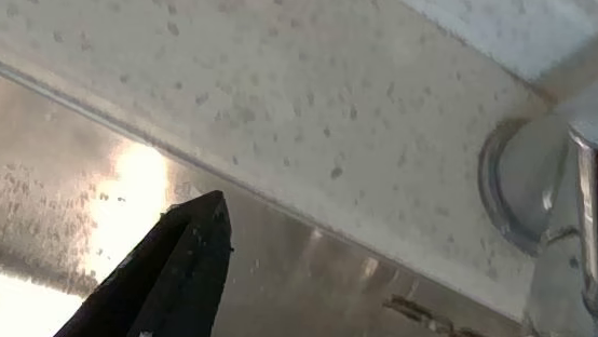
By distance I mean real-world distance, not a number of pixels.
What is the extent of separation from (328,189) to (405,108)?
50 mm

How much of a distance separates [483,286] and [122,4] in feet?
0.512

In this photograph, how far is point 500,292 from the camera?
25.5cm

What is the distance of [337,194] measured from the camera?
24.8cm

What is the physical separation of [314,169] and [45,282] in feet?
0.705

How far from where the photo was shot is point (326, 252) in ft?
0.848

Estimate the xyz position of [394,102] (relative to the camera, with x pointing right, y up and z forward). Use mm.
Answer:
(37, 25, 271)

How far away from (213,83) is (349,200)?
6.0 centimetres

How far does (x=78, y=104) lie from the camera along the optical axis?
23.0 centimetres

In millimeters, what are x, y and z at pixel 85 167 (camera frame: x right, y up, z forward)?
(-73, -1, 267)

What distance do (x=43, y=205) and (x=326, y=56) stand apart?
13.7cm

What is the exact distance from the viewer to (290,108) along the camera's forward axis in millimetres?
252

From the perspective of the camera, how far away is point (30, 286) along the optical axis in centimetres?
40.3

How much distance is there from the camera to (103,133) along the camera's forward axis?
9.42 inches

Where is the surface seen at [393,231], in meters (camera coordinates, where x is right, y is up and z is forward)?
(0.035, -0.023, 0.252)

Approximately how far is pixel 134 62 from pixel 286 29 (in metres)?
0.055

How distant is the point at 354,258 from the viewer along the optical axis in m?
0.257

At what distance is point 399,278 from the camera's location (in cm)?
25.7
